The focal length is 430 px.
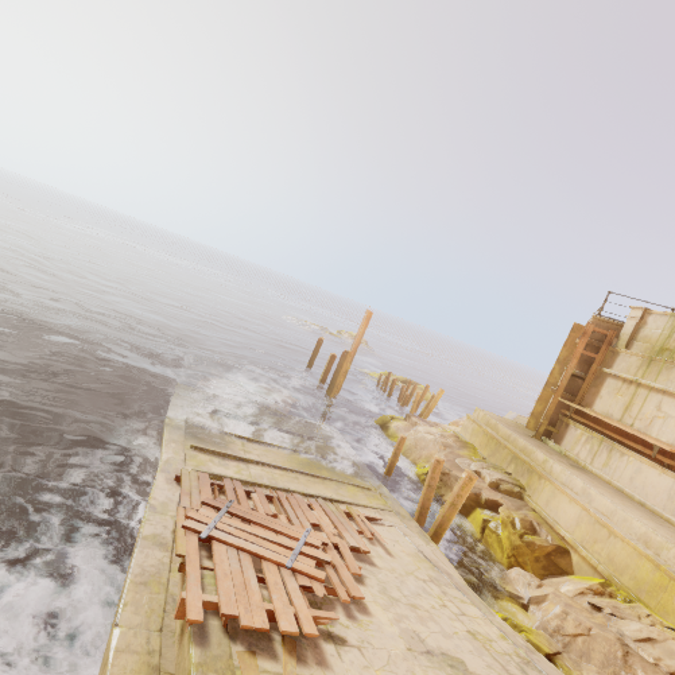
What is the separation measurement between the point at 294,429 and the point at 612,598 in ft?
34.8

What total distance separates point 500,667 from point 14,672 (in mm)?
6838

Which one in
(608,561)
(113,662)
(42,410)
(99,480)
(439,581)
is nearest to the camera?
(113,662)

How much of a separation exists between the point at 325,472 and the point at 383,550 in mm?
4196

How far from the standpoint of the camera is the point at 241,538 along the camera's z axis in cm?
715

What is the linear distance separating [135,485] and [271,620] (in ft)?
19.0

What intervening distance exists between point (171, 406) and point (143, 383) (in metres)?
4.33

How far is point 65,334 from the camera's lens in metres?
19.5

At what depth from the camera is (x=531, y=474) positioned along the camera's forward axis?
14392 mm

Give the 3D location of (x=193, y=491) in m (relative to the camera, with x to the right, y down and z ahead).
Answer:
(-3.01, 3.20, 8.60)

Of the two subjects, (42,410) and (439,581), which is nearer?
(439,581)

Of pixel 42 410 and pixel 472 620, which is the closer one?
pixel 472 620

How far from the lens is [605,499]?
1173 cm

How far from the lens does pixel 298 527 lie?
27.7ft

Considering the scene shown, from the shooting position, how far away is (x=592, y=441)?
15109 millimetres

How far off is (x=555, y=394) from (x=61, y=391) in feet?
58.3

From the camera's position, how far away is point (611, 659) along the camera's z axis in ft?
26.6

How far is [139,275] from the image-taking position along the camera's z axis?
4967 cm

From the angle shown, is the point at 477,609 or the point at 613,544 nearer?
the point at 477,609

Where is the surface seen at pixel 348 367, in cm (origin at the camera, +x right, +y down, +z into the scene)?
(51, 176, 2440)

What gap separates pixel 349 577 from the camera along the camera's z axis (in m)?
7.31

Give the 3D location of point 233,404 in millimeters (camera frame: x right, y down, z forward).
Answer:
(-4202, 2742, 16858)

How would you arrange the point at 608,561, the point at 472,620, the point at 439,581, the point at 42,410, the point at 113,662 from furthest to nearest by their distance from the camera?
the point at 42,410 > the point at 608,561 > the point at 439,581 > the point at 472,620 > the point at 113,662
